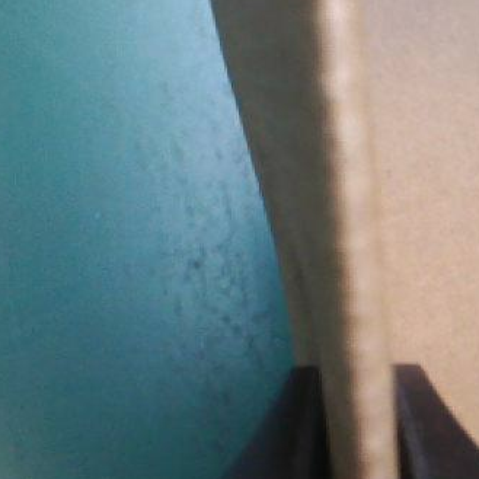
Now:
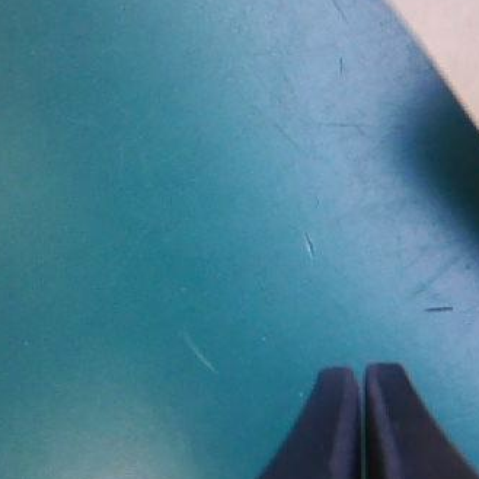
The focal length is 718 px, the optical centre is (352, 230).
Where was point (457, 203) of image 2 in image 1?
out of view
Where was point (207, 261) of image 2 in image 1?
out of view
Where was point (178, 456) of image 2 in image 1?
out of view
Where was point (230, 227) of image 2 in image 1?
out of view
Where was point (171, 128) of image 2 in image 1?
out of view
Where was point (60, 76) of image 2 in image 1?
out of view
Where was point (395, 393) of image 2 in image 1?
on the gripper
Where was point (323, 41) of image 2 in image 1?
out of view
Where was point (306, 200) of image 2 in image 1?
out of view
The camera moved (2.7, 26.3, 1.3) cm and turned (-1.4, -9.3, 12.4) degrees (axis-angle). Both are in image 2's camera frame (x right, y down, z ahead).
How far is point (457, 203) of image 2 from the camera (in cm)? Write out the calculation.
Match in image 1: out of view, so can't triangulate
Depth ≈ 25.8 cm
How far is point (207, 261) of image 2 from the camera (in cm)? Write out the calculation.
Match in image 1: out of view, so can't triangulate
Depth ≈ 25.8 cm
